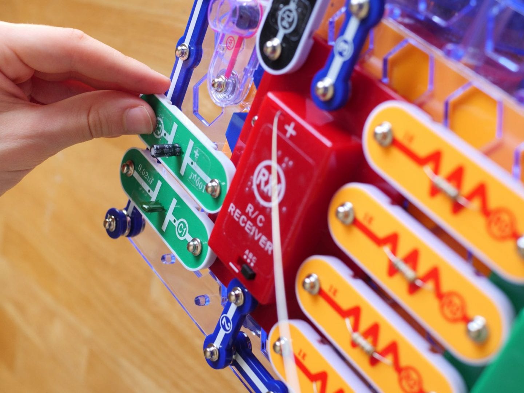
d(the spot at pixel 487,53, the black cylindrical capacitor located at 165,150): 124 millimetres
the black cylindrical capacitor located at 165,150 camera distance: 307 millimetres
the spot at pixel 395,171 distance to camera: 249 millimetres
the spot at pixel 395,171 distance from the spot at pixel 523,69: 49 millimetres
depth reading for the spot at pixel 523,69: 244 millimetres
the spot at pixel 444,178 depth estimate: 240 millimetres
